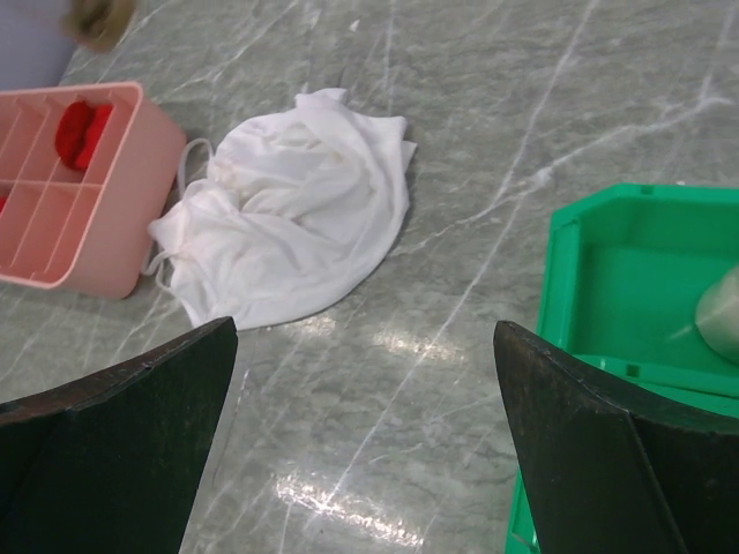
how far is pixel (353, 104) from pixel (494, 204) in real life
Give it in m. Approximately 0.196 m
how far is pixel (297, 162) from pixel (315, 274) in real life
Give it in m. Approximately 0.126 m
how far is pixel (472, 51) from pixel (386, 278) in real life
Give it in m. Approximately 0.248 m
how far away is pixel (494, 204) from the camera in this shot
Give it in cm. Approximately 39.3 cm
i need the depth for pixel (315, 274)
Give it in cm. Approximately 42.1 cm
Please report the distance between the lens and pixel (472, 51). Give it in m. Approximately 0.452 m
